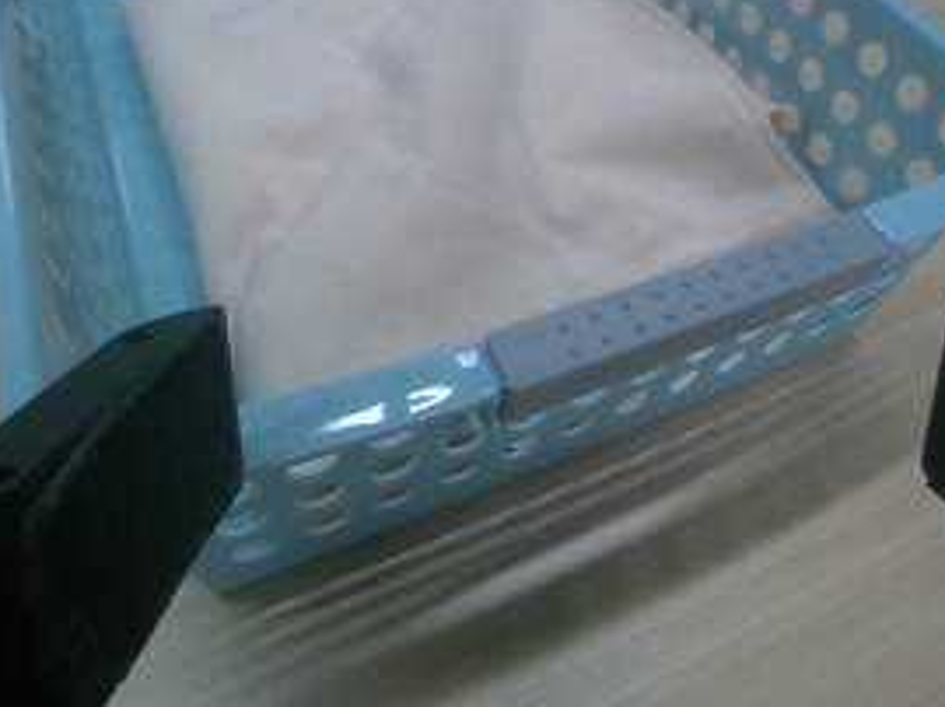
Comparing the folded cream cloth with the small grey perforated strip, the nearer to the camera is the small grey perforated strip.
The folded cream cloth at (463, 152) and the small grey perforated strip at (691, 302) are 0.10 m apart.
